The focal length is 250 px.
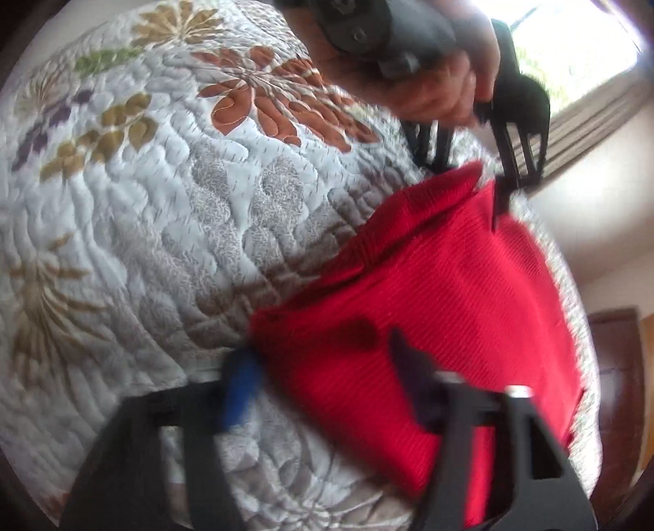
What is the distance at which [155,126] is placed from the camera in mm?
118

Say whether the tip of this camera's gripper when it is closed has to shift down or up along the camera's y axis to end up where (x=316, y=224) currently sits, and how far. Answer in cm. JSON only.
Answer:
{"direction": "up", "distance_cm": 6.3}

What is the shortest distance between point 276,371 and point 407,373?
5.6cm

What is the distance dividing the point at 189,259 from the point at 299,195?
0.078m

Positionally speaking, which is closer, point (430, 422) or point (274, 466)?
point (430, 422)

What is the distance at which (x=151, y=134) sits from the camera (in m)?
0.116

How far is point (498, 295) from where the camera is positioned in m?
0.158

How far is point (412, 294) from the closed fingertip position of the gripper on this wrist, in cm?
4.9

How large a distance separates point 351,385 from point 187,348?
7.7 centimetres

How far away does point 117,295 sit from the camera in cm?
8.9

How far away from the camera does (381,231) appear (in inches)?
5.37

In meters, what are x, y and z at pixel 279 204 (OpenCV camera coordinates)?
(-0.030, -0.038, 0.146)

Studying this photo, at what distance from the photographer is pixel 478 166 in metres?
0.175

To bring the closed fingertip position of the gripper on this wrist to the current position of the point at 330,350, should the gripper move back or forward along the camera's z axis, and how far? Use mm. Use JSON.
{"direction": "back", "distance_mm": 21}

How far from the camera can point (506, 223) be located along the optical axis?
0.207 metres

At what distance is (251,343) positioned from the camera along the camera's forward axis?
108 mm

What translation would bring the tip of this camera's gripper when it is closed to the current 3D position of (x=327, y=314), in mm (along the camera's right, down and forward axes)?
(-2, -15, -17)

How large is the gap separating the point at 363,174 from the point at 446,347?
5.35 inches

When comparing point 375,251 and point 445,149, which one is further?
point 445,149

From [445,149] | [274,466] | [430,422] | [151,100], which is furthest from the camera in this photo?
[445,149]

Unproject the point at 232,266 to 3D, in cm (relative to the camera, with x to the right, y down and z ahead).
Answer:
(-4.9, -0.1, 12.1)

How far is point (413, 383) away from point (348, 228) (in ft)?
0.340

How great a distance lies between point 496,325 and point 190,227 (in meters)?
0.203

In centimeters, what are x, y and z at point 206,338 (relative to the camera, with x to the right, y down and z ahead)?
(-5.7, 3.3, 10.3)

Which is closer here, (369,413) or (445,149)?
(369,413)

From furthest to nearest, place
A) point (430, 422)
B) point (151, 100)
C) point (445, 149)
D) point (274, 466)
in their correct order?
point (445, 149)
point (151, 100)
point (274, 466)
point (430, 422)

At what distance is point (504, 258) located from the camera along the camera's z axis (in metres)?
0.182
